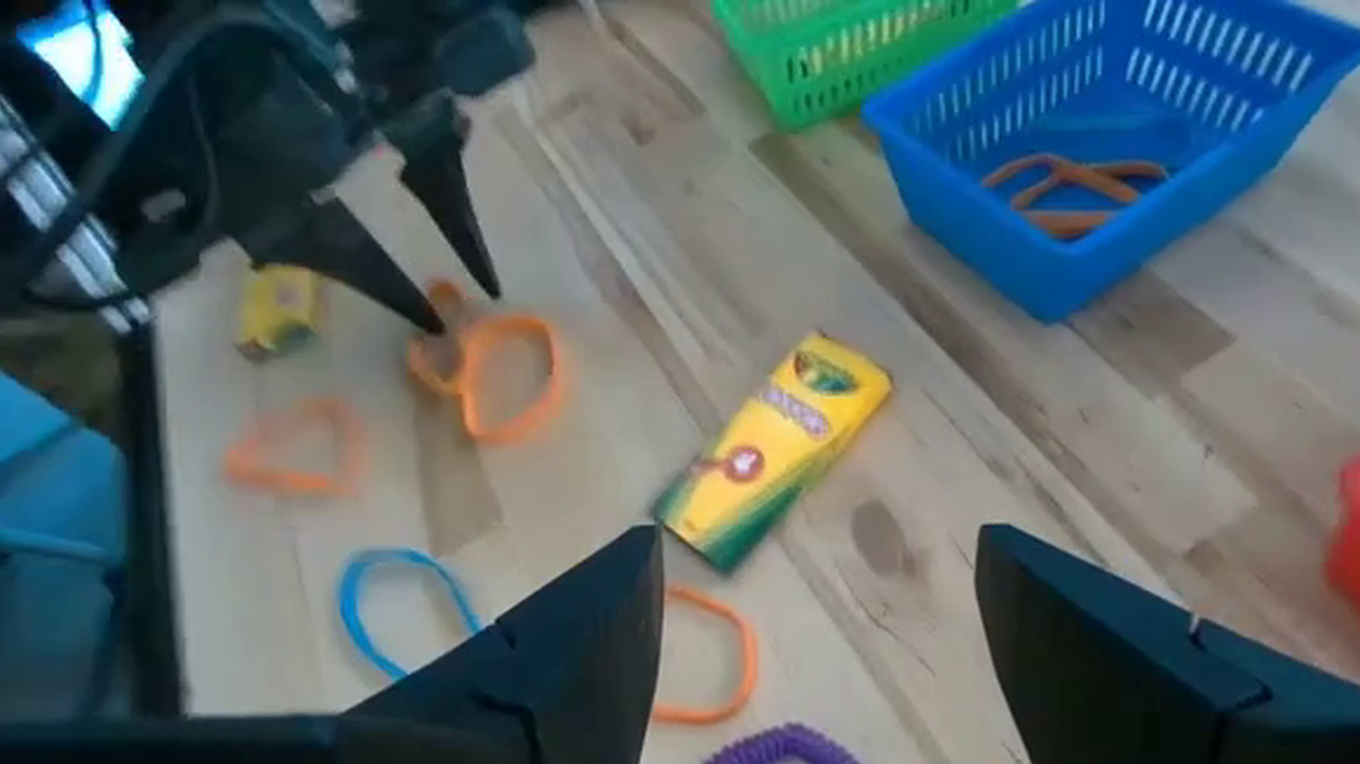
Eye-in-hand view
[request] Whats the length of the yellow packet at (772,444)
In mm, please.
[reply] 97
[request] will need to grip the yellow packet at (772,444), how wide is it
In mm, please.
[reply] 39
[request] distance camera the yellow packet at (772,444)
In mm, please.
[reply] 279
